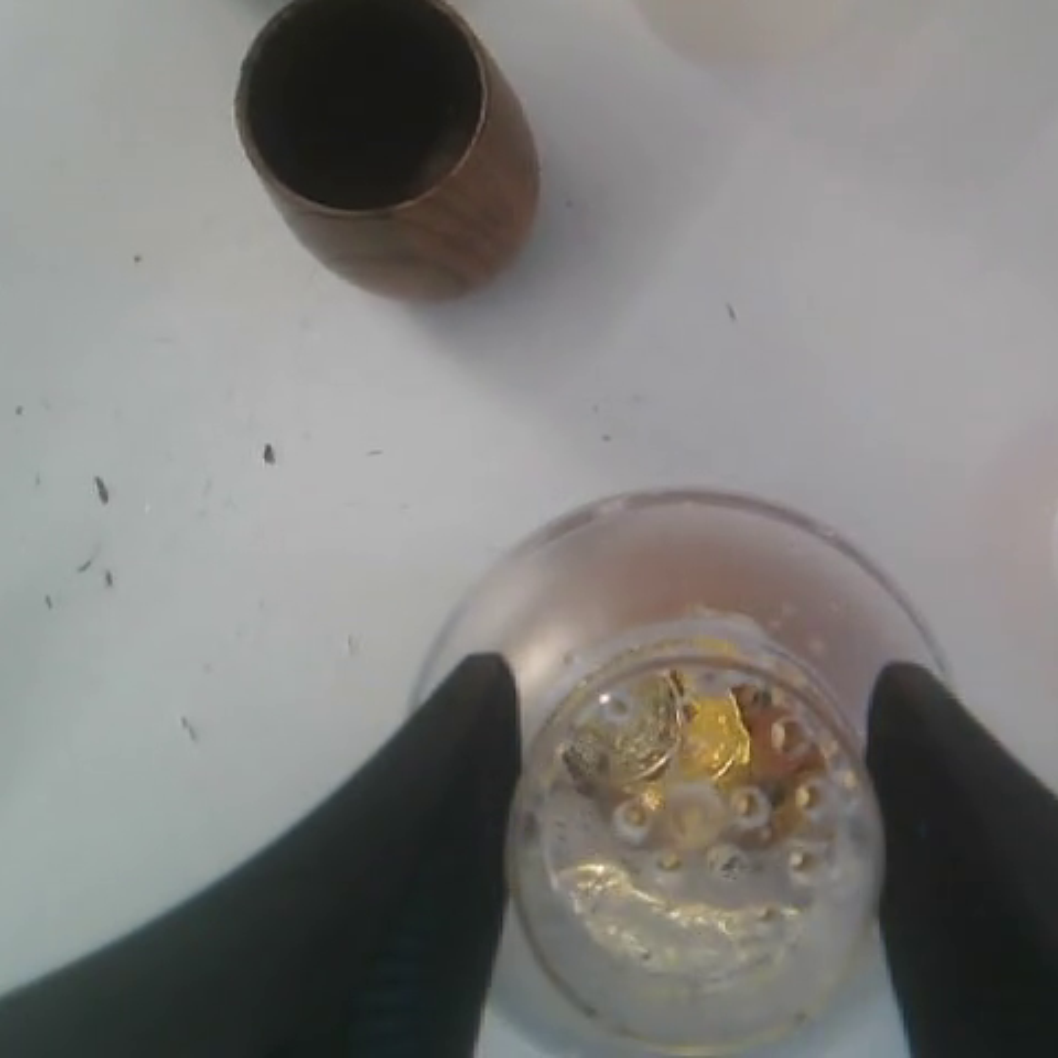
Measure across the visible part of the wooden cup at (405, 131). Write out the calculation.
Actual span ≈ 6.7 cm
Endpoints: (281, 208), (500, 73)
Span in pixels = √((500 − 281)² + (208 − 73)²) = 257 px
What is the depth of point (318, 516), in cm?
33.6
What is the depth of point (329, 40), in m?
0.285
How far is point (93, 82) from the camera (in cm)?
36.1
